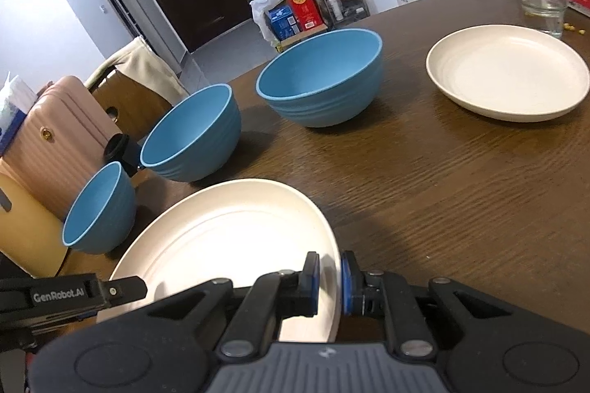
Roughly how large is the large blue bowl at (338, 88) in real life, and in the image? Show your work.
Actual size: about 12.5 cm
Edges: (269, 105), (382, 55)
Size in pixels = sqrt((382 - 269)^2 + (105 - 55)^2) = 124 px
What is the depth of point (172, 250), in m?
0.20
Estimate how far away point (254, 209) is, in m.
0.20
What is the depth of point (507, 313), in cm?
6.4
